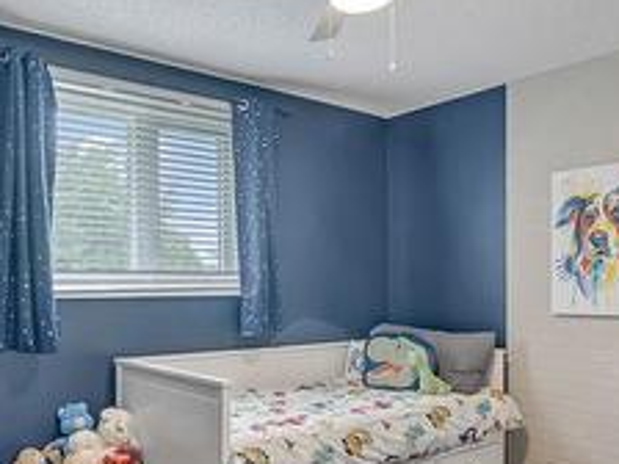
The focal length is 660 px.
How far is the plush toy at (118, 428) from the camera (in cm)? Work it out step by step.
Edges: (95, 427), (133, 427)
Real size ~ 17.4 cm
Apparent size = 133 - 95 = 38 px
Depth = focal length * real size / apparent size = 660 * 17.4 / 38 = 302.2 cm
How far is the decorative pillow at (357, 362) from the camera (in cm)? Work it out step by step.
Edges: (357, 339), (353, 385)
Real size ~ 28.5 cm
Apparent size = sqrt((357 - 353)**2 + (385 - 339)**2) = 46 px
Depth = focal length * real size / apparent size = 660 * 28.5 / 46 = 408.9 cm
